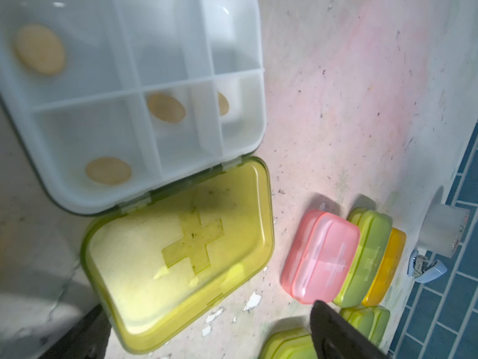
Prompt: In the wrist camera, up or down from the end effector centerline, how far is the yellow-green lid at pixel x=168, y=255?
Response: Target offset 11 mm up.

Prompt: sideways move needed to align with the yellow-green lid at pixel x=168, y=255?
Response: Something like 21 mm to the left.

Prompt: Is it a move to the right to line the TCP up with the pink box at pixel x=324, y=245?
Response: yes

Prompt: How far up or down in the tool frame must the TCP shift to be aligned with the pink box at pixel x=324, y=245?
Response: Go 20 mm down.

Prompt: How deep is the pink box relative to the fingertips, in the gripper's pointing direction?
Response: Close to 60 mm.

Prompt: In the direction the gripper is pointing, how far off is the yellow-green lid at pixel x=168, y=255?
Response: 18 mm in the pointing direction.

